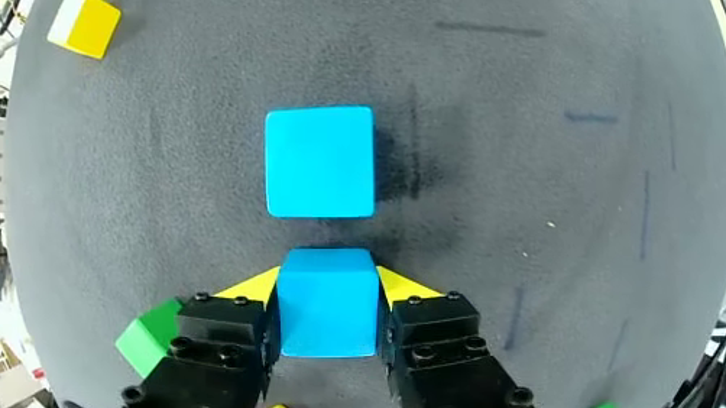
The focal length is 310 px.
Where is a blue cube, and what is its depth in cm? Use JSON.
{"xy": [318, 148], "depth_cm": 8.2}
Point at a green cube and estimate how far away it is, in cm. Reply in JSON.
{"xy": [148, 336], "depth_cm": 8.8}
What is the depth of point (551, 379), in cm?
9.6
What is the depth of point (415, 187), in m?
0.108
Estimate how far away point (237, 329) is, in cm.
6.5
